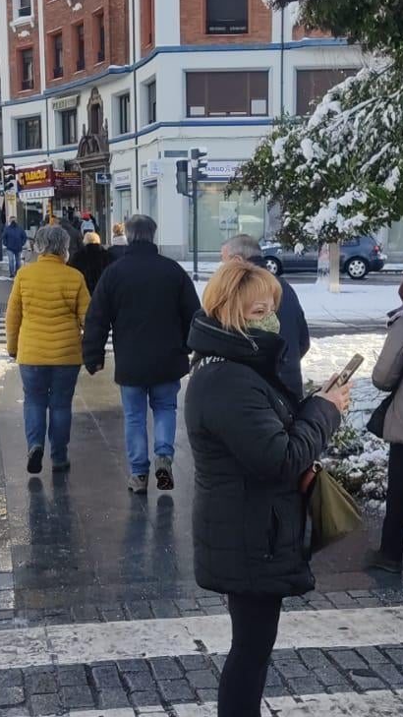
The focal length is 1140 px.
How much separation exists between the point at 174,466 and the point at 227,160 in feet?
97.3

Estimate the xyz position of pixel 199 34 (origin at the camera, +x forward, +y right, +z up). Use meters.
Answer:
(37.95, -0.08, 10.53)

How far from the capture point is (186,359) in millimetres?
8028

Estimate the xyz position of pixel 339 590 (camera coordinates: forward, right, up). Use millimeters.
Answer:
(6096, 744, -1249)

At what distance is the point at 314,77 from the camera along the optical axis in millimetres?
37685

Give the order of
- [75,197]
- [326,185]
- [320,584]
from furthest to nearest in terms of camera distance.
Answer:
[75,197]
[326,185]
[320,584]

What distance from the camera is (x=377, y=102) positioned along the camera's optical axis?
7.81 metres

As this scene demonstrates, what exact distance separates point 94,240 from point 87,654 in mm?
8108

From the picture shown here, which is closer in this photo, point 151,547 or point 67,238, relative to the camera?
point 151,547

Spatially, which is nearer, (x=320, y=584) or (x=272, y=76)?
(x=320, y=584)

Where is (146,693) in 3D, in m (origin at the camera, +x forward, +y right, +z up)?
(4.65, -0.23, -1.38)

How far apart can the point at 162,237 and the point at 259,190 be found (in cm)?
2958

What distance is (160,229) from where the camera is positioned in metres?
38.6

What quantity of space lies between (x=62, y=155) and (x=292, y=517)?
154ft

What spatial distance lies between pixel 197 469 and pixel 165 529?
12.3ft

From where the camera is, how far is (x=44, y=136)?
166 feet

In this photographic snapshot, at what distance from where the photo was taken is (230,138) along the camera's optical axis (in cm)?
3780

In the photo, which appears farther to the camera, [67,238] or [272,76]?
[272,76]

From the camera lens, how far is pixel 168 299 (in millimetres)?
7816

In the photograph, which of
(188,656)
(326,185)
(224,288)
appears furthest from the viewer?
(326,185)

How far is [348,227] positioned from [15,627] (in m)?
3.83

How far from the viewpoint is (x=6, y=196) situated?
51.7m

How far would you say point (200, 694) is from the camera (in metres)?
4.64
